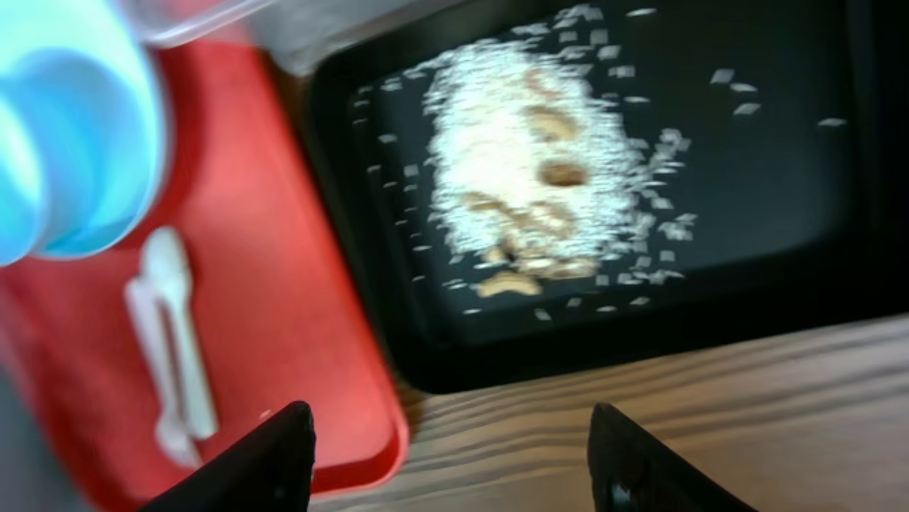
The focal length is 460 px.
### need to line the fingers up with the black tray at pixel x=790, y=185, which way, left or right?
A: right
B: left
A

### Is the red tray at pixel x=286, y=334 within a radius of 40 cm around the gripper fingertips?
A: Yes
B: No
A

### Suppose you drive the end effector forward by 6.1 cm. Would you still come up short of the black tray at pixel x=790, y=185?
A: No
B: Yes
B

### Based on the wrist camera, what up or down move of the end effector aligns it with the black tray at pixel x=790, y=185, in centimeters?
up: 0.8 cm

